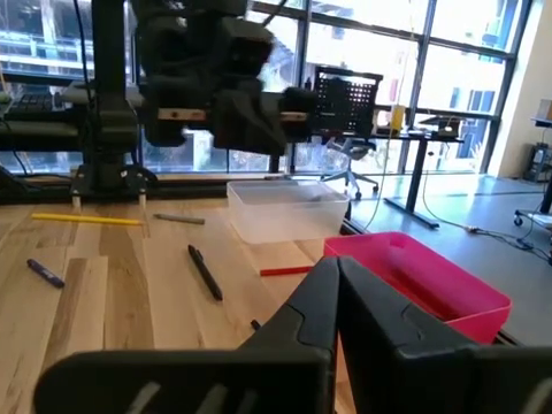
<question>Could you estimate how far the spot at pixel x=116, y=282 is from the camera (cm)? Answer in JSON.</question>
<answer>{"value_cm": 45.0}</answer>
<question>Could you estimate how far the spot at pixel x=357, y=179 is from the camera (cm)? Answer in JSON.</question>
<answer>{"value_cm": 389.2}</answer>
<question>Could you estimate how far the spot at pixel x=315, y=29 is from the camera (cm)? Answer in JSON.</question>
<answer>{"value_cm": 347.8}</answer>
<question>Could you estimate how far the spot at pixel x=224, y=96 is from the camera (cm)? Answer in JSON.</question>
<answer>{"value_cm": 38.0}</answer>
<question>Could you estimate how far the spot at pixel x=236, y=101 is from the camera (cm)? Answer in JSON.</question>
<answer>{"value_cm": 37.7}</answer>
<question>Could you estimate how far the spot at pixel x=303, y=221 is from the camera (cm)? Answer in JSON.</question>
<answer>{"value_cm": 59.1}</answer>
